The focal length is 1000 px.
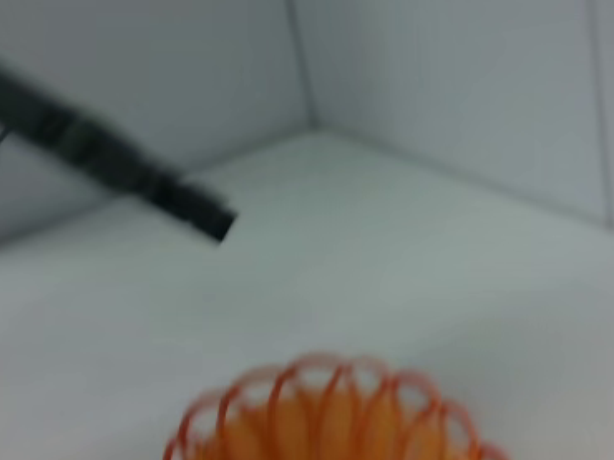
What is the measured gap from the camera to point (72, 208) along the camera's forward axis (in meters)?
0.981

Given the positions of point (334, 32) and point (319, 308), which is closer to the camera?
point (319, 308)

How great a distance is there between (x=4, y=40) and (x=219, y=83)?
0.718 ft

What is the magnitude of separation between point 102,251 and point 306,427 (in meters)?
0.441

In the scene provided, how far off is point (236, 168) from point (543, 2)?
16.30 inches

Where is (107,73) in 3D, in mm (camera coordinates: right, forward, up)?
(-193, 958, 151)

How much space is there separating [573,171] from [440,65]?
160 mm

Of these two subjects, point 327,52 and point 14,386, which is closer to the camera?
point 14,386

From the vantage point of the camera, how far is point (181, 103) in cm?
100.1

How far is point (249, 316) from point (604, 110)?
0.274m

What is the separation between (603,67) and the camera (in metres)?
0.645

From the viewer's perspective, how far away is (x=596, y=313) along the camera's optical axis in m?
0.611

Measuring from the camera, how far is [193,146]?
102.0 cm

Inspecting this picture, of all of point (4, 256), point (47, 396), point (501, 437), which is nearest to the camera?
point (501, 437)

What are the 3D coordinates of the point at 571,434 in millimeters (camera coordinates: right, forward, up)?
(131, 514, -101)

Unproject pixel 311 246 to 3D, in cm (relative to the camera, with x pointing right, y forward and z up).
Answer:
(0.3, 78.5, -1.3)

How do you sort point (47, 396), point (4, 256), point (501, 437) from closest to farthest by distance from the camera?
point (501, 437)
point (47, 396)
point (4, 256)

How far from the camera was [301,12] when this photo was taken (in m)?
1.012

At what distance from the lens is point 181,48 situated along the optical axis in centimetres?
98.5

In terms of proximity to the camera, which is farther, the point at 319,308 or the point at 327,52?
the point at 327,52

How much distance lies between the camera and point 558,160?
72.1 centimetres

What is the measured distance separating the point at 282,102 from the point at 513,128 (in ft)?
1.151

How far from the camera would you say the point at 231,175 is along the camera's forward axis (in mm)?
989
